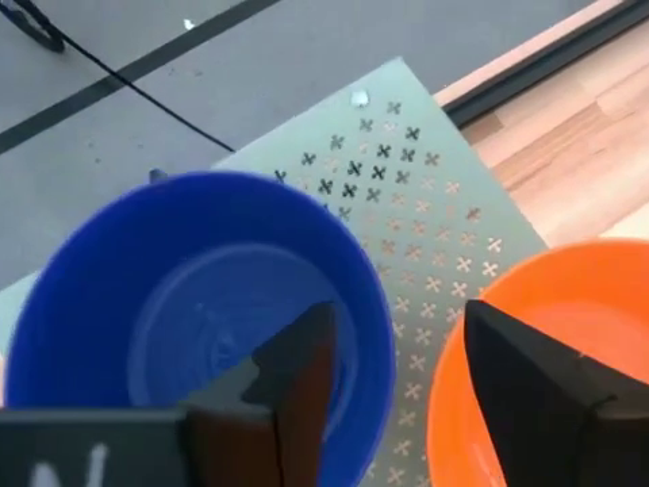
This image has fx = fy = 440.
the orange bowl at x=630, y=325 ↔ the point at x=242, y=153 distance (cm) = 18.6
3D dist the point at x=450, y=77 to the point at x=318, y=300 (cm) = 137.9
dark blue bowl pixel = x=189, y=318
